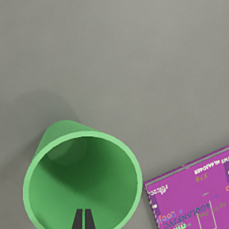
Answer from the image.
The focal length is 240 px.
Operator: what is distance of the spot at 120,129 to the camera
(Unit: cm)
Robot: 26.1 cm.
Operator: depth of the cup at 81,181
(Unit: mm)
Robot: 209 mm.
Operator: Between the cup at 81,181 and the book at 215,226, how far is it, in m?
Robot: 0.197 m.
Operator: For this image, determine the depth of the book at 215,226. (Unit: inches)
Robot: 11.9 in.
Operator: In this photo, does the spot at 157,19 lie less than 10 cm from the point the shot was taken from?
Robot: No.
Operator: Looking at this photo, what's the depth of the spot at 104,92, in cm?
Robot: 25.1 cm.
